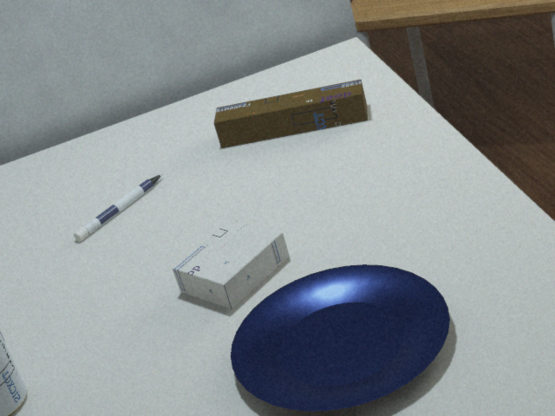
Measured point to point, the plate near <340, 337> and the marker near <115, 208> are 16.3 inches apart.
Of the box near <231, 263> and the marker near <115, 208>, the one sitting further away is the marker.
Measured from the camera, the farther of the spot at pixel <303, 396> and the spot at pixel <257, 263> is the spot at pixel <257, 263>.
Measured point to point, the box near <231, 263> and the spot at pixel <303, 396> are 8.4 inches apart.
